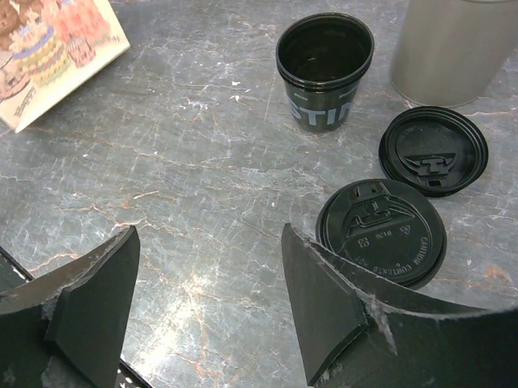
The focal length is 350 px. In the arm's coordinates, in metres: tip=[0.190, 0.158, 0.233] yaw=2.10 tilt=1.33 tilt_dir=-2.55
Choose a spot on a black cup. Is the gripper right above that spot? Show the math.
Black cup: pixel (325, 44)
Where the gripper would land: (265, 304)
Offset right in the picture: about 0.087 m
Offset up in the picture: about 0.246 m
Picture right, in the arm's axes = (cos(yaw), sin(yaw)) = (cos(2.10), sin(2.10)) = (-0.505, 0.863)
Picture up, in the arm's axes = (-sin(yaw), cos(yaw)) = (-0.863, -0.505)
Move = offset right * picture right + offset up * picture up = 0.087 * (-0.505, 0.863) + 0.246 * (-0.863, -0.505) = (-0.256, -0.049) m
Target = tip + move = (0.190, 0.158) + (-0.256, -0.049) = (-0.066, 0.109) m
Length of the move = sqrt((-0.256)^2 + (-0.049)^2) = 0.261 m
Lined up (within 0.02 m)? 0.261 >= 0.02, so no
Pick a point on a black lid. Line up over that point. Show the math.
Black lid: pixel (433, 145)
Where the gripper would land: (265, 304)
Offset right in the picture: about 0.180 m
Offset up in the picture: about 0.144 m
Picture right, in the arm's axes = (cos(yaw), sin(yaw)) = (cos(2.10), sin(2.10)) = (-0.505, 0.863)
Picture up, in the arm's axes = (-sin(yaw), cos(yaw)) = (-0.863, -0.505)
Move = offset right * picture right + offset up * picture up = 0.180 * (-0.505, 0.863) + 0.144 * (-0.863, -0.505) = (-0.215, 0.083) m
Target = tip + move = (0.190, 0.158) + (-0.215, 0.083) = (-0.025, 0.241) m
Length of the move = sqrt((-0.215)^2 + 0.083^2) = 0.230 m
Lined up already (within 0.02 m)? 0.230 >= 0.02, so no
